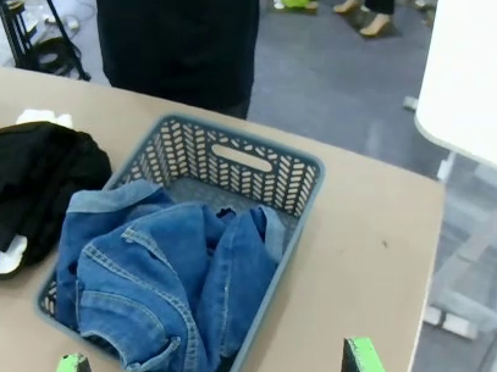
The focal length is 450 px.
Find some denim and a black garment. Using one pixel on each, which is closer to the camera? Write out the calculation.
Denim: at (160, 278), depth ≈ 42.1 cm
Black garment: at (177, 0), depth ≈ 65.3 cm
Comparison: 42.1 < 65.3
Closer to the camera: denim
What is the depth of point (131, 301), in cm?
38.2
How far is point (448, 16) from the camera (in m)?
0.913
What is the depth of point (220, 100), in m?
0.841
